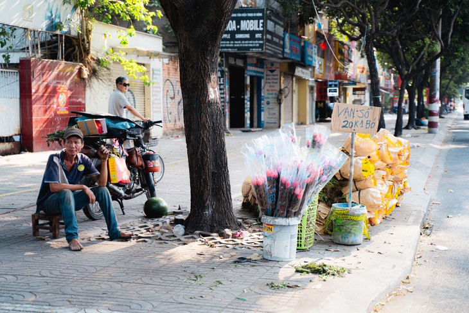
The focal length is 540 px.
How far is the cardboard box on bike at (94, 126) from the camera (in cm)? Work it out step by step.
Endpoints: (78, 127), (106, 125)
Actual size ≈ 36.5 cm
Size in pixels = √((106 - 78)² + (127 - 125)²) = 28 px
Distance from the camera = focal length · actual size / size in pixels = 540 · 36.5 / 28 = 703.9 cm
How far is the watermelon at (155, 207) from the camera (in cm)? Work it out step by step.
Endpoints: (143, 207), (168, 207)
Actual size ≈ 33.7 cm
Size in pixels = 168 - 143 = 25 px
Distance from the camera = focal length · actual size / size in pixels = 540 · 33.7 / 25 = 727.9 cm
